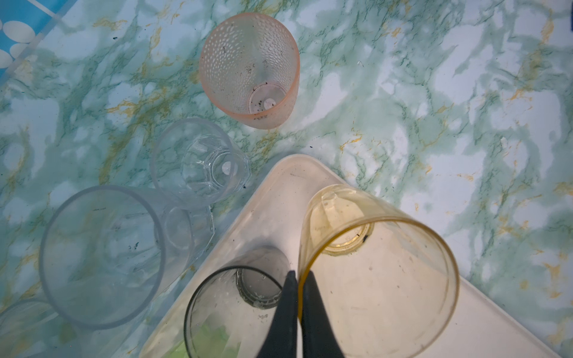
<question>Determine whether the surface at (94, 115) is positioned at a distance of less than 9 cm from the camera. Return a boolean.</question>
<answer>False</answer>
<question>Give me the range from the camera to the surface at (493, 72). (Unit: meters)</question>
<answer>0.216 m.</answer>
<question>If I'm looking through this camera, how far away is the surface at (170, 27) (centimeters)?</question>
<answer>23.5 cm.</answer>
